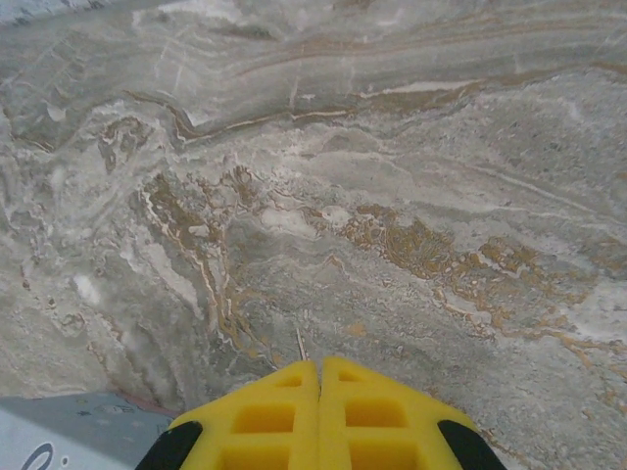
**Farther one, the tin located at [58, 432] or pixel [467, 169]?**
Pixel [467, 169]

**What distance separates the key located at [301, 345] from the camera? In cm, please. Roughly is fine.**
21 cm

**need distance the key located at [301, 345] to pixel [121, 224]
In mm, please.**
164 mm

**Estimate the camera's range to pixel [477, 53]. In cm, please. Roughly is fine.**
22 cm

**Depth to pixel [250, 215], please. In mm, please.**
243 mm

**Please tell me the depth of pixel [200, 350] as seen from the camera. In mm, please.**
228 mm

